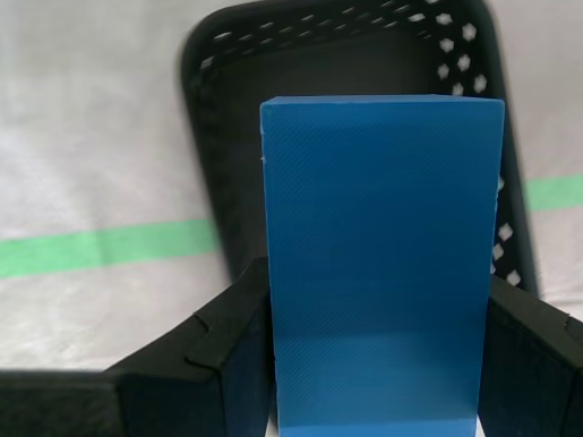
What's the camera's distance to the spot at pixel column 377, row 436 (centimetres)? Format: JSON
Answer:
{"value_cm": 9}
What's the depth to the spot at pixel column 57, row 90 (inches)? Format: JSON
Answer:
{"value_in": 9}
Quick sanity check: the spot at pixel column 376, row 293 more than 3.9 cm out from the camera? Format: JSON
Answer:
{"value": true}
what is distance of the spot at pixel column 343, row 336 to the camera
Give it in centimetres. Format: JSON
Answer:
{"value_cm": 8}
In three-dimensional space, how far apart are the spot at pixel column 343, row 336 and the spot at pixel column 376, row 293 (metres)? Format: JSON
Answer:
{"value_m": 0.01}
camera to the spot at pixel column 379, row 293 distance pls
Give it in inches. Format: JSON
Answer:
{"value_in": 3}
